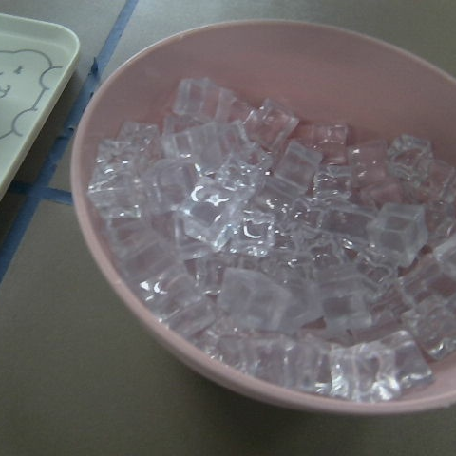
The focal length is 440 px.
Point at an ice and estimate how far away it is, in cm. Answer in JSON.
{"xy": [397, 232], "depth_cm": 21.5}
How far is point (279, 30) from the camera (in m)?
0.24
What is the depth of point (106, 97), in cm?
19.7
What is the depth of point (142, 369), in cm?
23.0
